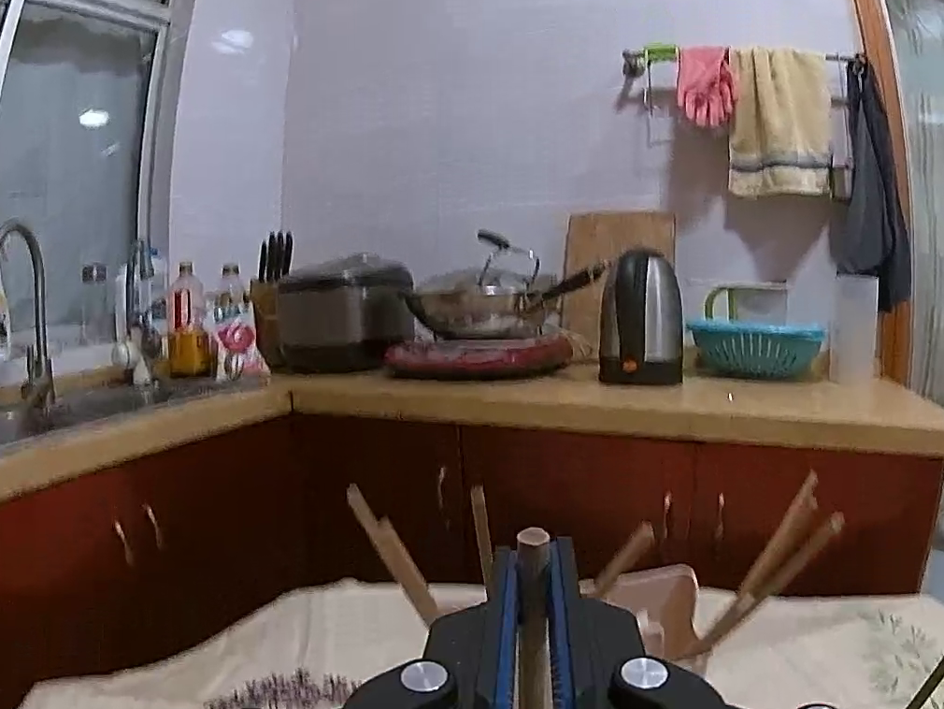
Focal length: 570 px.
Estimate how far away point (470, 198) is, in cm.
140.4
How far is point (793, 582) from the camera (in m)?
0.756
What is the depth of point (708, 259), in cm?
123.7
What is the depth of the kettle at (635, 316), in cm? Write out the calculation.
Real size ≈ 14.1 cm
Edges: (601, 315), (683, 318)
Apparent size = √((683 - 601)² + (318 - 315)²) = 82 px
Depth = focal length · real size / apparent size = 570 · 14.1 / 82 = 98.0 cm
